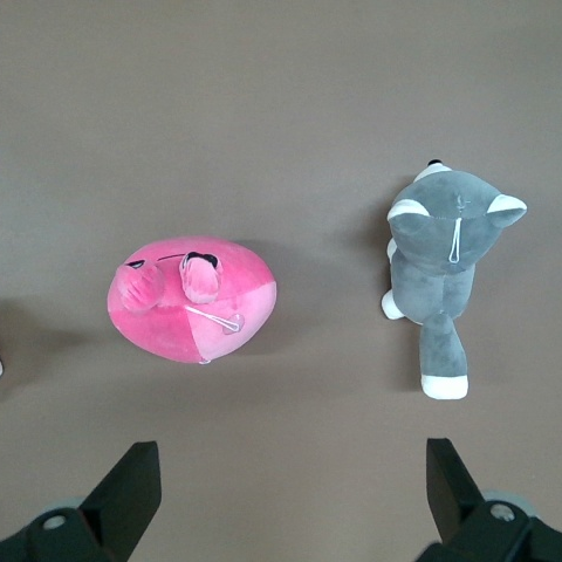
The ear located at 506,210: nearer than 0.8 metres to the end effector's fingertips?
yes
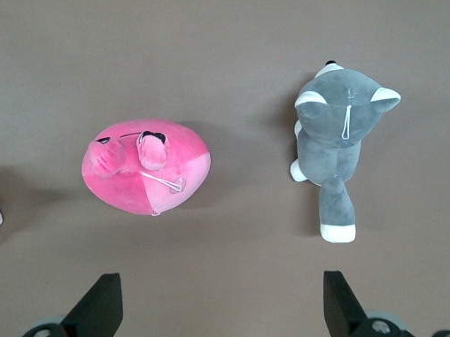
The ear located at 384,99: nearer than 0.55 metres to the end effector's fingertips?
yes
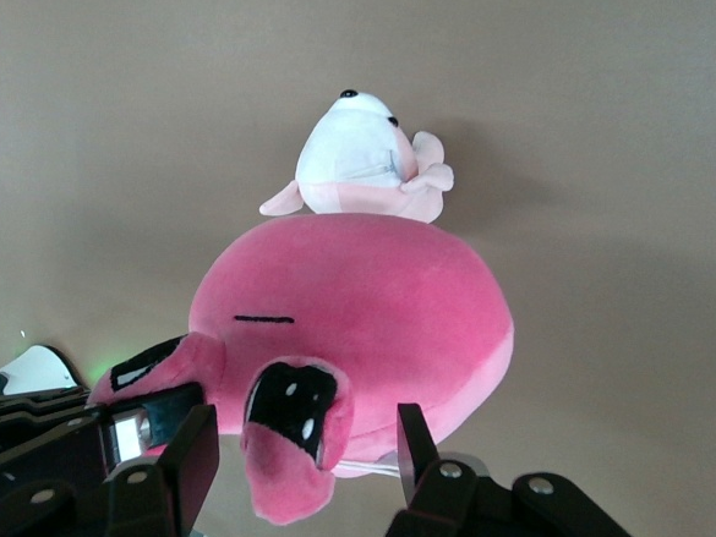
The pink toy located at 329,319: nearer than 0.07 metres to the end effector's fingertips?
yes
